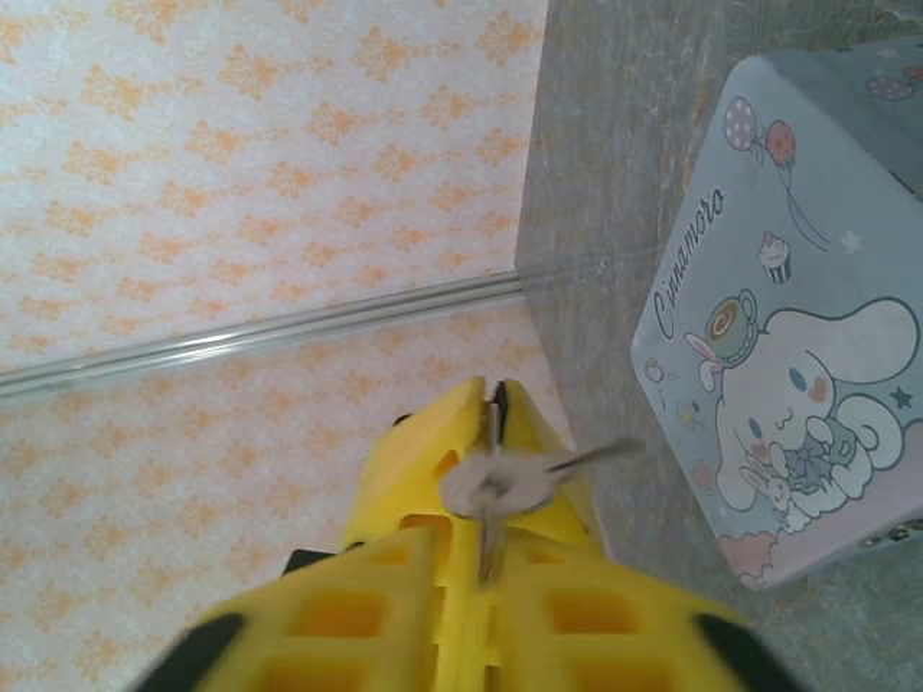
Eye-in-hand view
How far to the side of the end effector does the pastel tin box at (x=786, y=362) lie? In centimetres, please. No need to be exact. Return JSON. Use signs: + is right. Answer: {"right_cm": 10}
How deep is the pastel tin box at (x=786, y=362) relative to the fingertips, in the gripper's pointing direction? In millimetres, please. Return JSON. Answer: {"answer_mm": 92}
